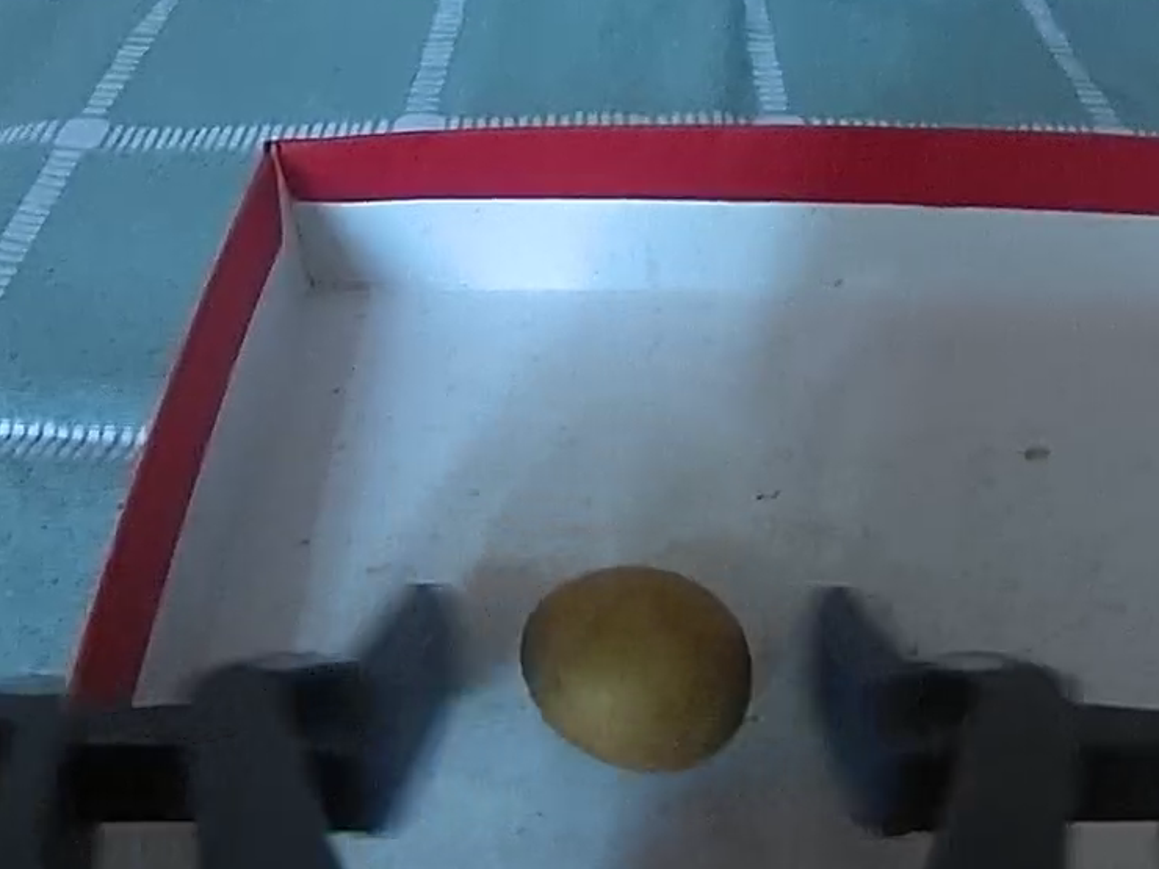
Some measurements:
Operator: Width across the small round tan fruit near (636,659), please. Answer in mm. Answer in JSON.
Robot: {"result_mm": 30}
